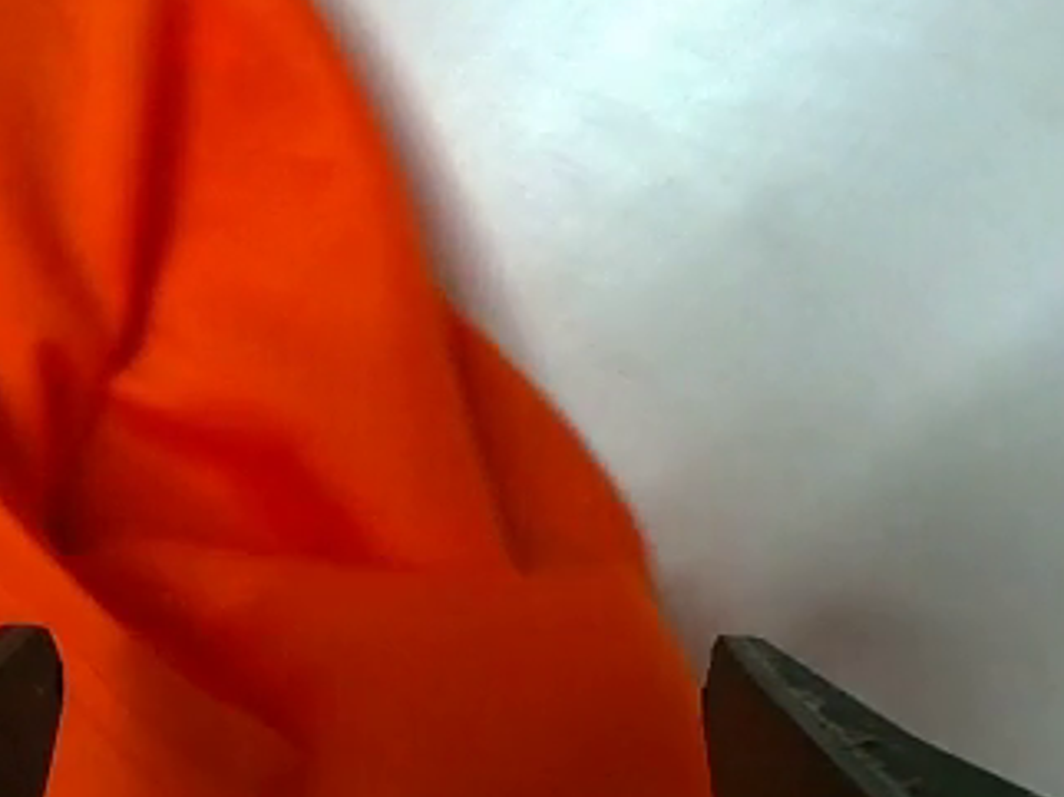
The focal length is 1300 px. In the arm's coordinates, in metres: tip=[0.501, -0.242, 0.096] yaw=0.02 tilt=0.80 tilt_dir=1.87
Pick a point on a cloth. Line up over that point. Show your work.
Cloth: at (24, 302)
Spot straight below the gripper: (451, 607)
Error right in the picture ≈ -0.071 m
Error up in the picture ≈ 0.043 m
Picture right, in the arm's axes = (cos(yaw), sin(yaw)) = (cos(0.02), sin(0.02)) = (1.000, 0.020)
Picture up, in the arm's axes = (-sin(yaw), cos(yaw)) = (-0.020, 1.000)
Move = error right * picture right + error up * picture up = -0.071 * (1.000, 0.020) + 0.043 * (-0.020, 1.000) = (-0.072, 0.042) m
Goal = tip + move = (0.501, -0.242) + (-0.072, 0.042) = (0.429, -0.200) m
Distance to move = sqrt((-0.072)^2 + 0.042^2) = 0.083 m
Lined up already (within 0.02 m)? 0.083 >= 0.02, so no
